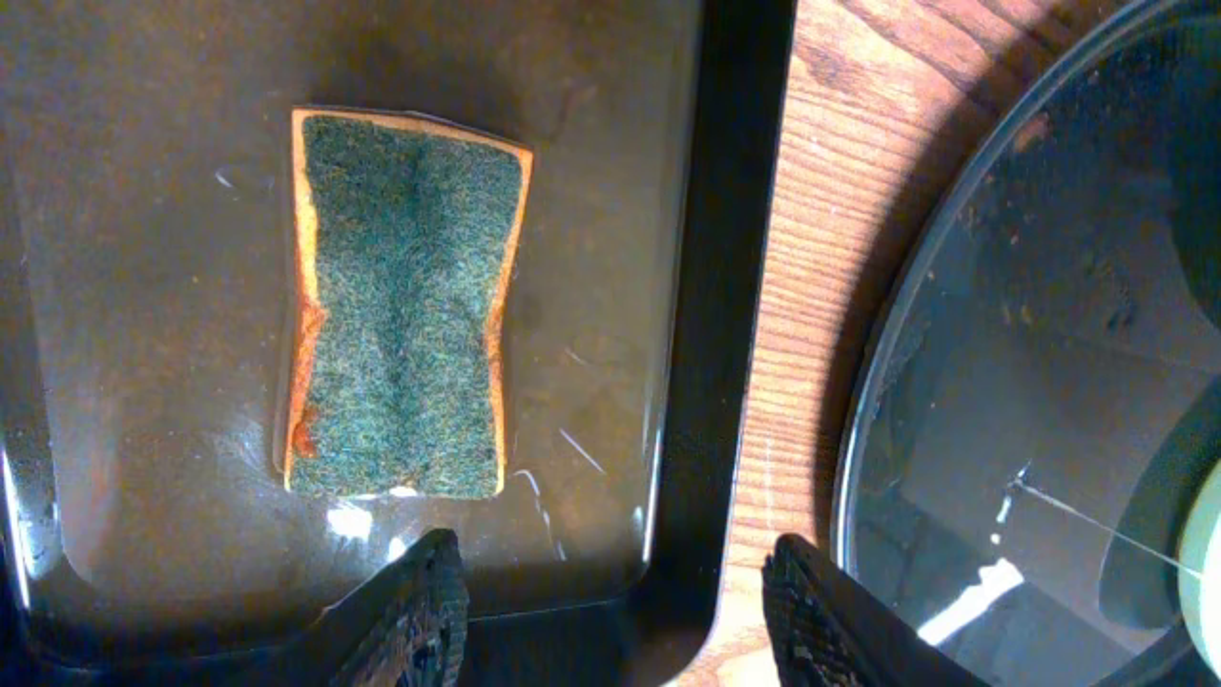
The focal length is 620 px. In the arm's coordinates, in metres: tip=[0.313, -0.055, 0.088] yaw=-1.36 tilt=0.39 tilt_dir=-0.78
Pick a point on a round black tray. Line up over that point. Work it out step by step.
Round black tray: at (1033, 382)
Spot straight below the gripper: (505, 385)
Offset right in the image ≈ 0.210 m
Offset up in the image ≈ -0.017 m
Image right, in the arm's axes = (cos(yaw), sin(yaw)) = (cos(-1.36), sin(-1.36)) = (0.209, -0.978)
Image up, in the arm's axes = (-sin(yaw), cos(yaw)) = (0.978, 0.209)
Move = offset right * image right + offset up * image up = 0.210 * (0.209, -0.978) + (-0.017) * (0.978, 0.209) = (0.027, -0.209) m
Goal = tip + move = (0.313, -0.055) + (0.027, -0.209) = (0.340, -0.264) m
Distance to move = sqrt(0.027^2 + (-0.209)^2) = 0.211 m
Lined up before moving (within 0.02 m)? 0.211 >= 0.02, so no
